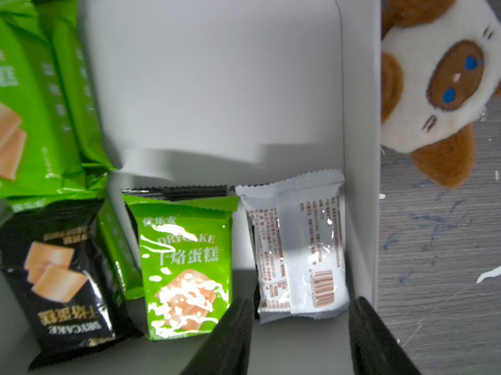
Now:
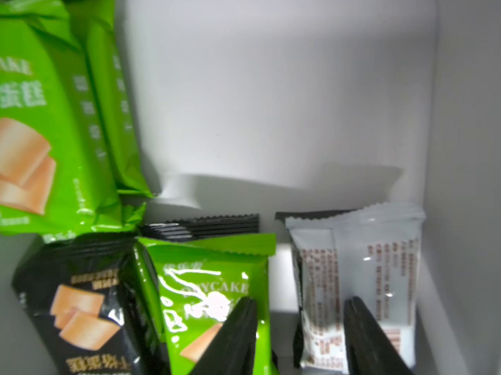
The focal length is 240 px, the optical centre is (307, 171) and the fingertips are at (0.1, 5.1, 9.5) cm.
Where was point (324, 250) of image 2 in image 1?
[267, 209]
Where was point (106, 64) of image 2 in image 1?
[70, 55]
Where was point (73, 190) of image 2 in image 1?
[41, 157]
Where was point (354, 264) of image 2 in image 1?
[291, 218]
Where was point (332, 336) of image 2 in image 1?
[279, 280]
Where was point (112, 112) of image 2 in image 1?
[76, 95]
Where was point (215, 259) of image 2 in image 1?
[186, 214]
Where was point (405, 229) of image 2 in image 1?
[329, 190]
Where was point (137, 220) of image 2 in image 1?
[99, 188]
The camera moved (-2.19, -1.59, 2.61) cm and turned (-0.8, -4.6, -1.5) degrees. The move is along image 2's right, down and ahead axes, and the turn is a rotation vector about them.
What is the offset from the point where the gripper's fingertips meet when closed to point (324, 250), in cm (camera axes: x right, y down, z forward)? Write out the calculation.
In image 1: (267, 209)
Lens distortion: small
With the camera's turn undone = (267, 209) rotated by (0.8, 4.6, 1.5) degrees = (286, 204)
Shift in y = 204 - 250 = -46 px
Pixels from centre = 204 - 171 = 33 px
Depth = (focal length * move down - pixels from centre * move ahead) / shift = (240 * (-1.59) - 33 * 2.61) / (-46) = (-381.6 - 86.13) / (-46) = -467.73 / (-46) = 10.2 cm
Right of the camera: about 0.7 cm
Down from the camera: about 3.1 cm
Offset = (right, down, depth) - fingertips = (0.7, 3.1, 10.2) - (0.1, 5.1, 9.5) = (0.6, -2.0, 0.7) cm
Would the fingertips close on that exact spot? maybe
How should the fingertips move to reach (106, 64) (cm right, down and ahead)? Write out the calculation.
In image 1: (70, 55)
Lens distortion: small, but non-square pixels can throw off triangulation
Depth: about 8.7 cm
Right of the camera: about -7.3 cm
Down from the camera: about -3.6 cm
Offset = (right, down, depth) - fingertips = (-7.3, -3.6, 8.7) - (0.1, 5.1, 9.5) = (-7.4, -8.7, -0.8) cm
Would the fingertips close on that exact spot? no
